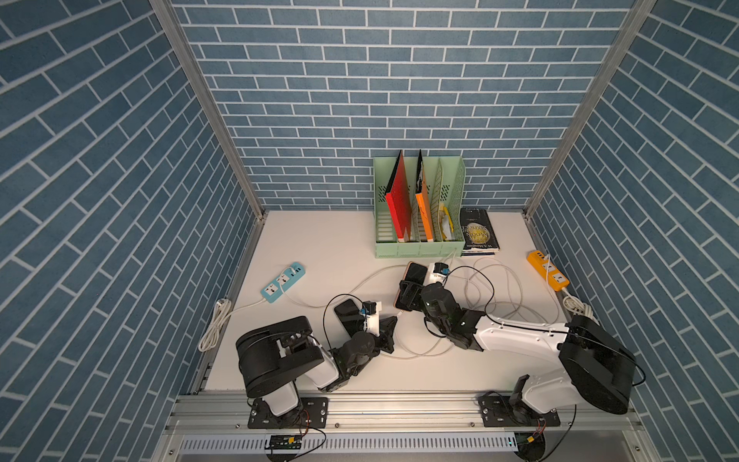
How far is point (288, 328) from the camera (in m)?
0.506
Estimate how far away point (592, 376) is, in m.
0.426
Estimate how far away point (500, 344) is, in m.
0.570
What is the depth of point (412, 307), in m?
0.762
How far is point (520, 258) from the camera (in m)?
1.085
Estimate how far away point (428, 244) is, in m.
1.021
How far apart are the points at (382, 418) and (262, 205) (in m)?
0.958
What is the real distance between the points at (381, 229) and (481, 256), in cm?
40.8
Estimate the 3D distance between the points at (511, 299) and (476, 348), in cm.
42.4
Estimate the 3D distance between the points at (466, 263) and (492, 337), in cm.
50.7
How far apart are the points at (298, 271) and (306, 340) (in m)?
0.508
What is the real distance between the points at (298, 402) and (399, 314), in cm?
35.3
